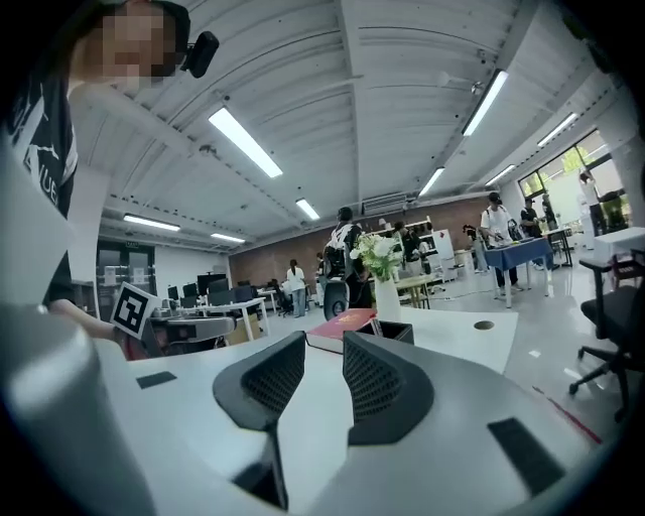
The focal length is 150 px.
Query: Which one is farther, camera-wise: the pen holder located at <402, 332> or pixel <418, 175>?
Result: pixel <418, 175>
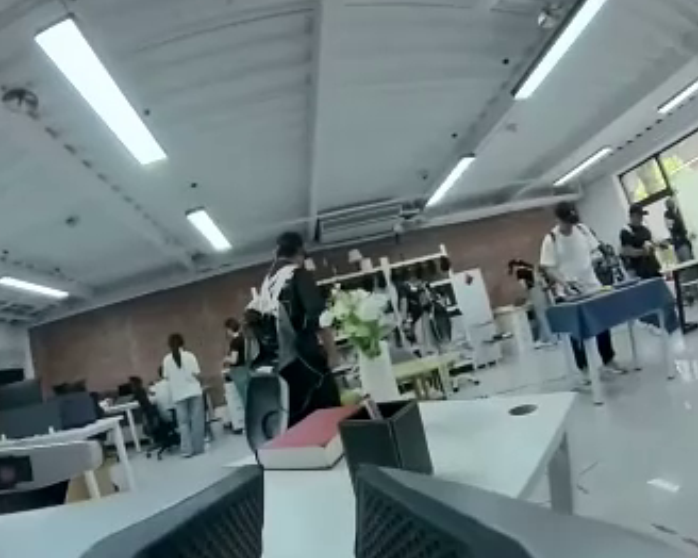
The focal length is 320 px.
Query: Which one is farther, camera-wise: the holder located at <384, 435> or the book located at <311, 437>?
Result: the book
